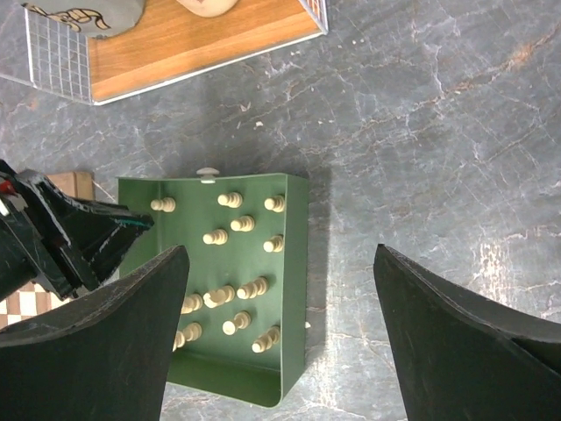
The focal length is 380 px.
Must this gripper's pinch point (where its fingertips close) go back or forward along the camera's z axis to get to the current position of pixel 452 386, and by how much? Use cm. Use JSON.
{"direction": "back", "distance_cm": 6.8}

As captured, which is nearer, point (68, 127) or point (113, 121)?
point (113, 121)

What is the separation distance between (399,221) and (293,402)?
0.205 meters

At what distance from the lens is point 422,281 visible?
0.103 m

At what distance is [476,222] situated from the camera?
305 millimetres

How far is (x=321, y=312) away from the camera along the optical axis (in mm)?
358

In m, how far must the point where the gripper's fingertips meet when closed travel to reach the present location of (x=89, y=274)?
0.200

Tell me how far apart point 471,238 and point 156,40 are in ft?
1.242

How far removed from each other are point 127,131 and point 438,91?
345 millimetres

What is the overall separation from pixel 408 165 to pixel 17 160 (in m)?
0.526

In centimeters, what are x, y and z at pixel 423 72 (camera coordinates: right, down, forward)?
(12.3, -11.8, 32.0)

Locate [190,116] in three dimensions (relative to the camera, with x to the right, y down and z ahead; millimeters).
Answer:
(-98, -104, 416)

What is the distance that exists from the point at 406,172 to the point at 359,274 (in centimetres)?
10.0

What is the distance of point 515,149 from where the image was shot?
0.962ft

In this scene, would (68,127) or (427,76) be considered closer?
(427,76)

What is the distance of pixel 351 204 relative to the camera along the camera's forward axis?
34.6 centimetres

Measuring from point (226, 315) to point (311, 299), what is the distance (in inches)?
3.83

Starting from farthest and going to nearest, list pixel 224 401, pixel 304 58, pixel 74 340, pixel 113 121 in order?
pixel 113 121, pixel 224 401, pixel 304 58, pixel 74 340

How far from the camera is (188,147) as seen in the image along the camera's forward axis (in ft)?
1.369

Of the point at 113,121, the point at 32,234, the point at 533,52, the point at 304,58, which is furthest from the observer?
the point at 113,121

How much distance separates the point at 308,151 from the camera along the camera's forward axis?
0.362 m

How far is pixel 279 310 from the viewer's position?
1.229 feet

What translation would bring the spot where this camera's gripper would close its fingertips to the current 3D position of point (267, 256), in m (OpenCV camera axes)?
(-0.012, 0.028, 0.230)

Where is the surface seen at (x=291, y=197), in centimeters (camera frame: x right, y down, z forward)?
(1.0, -1.1, 32.6)

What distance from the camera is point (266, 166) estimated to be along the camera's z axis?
0.380 metres

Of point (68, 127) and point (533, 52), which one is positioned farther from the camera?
point (68, 127)

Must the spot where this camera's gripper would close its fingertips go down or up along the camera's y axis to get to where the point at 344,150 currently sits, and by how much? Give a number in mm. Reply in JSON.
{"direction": "up", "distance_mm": 73}
